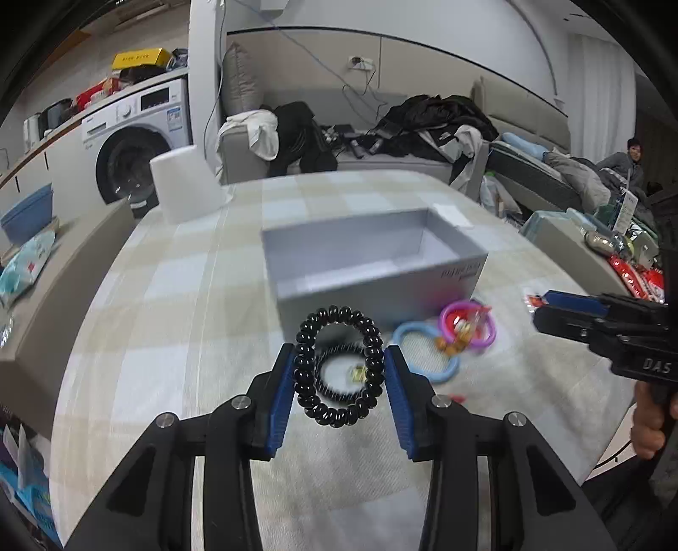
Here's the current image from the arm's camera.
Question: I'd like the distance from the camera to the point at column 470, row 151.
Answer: The point at column 470, row 151 sits about 106.3 cm away.

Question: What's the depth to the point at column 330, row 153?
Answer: I'd say 104.0 cm.

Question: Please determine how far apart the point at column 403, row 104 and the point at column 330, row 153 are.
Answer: About 73.2 cm, straight-line.

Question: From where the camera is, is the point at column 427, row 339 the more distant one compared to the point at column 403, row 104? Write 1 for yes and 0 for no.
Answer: 0

